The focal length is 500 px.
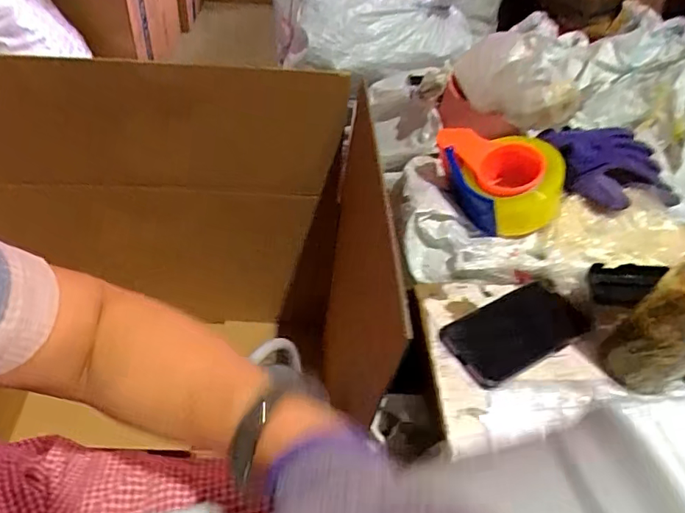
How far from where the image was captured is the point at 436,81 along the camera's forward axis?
766 mm

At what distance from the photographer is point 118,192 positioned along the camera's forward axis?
96.0cm

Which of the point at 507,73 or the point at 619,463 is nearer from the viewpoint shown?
the point at 619,463

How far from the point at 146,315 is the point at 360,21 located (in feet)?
2.839

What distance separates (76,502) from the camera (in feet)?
1.359

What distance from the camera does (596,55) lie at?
3.222 feet

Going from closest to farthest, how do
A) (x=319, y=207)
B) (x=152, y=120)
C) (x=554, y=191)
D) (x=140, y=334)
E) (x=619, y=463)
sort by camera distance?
(x=619, y=463)
(x=140, y=334)
(x=554, y=191)
(x=152, y=120)
(x=319, y=207)

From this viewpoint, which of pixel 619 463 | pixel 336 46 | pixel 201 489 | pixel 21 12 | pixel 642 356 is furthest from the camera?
pixel 21 12

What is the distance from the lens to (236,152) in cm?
138.4

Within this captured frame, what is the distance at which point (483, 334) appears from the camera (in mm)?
589

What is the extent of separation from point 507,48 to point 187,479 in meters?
0.666

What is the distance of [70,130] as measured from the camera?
85.8cm

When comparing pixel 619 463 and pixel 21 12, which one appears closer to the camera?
pixel 619 463

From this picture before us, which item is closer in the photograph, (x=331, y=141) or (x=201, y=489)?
(x=201, y=489)

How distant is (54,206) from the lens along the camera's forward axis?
96.5 cm

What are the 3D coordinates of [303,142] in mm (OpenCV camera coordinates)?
(-97, -280, 1226)

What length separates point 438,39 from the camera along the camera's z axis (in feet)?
3.144

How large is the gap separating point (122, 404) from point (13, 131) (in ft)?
2.540

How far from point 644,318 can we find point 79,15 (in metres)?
2.037

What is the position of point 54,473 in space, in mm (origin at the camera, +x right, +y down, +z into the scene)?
(-267, 202, 448)

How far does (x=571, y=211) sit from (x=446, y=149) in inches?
6.82

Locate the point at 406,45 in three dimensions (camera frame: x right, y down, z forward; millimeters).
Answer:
(119, -398, 956)

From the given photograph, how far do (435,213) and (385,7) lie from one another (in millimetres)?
489
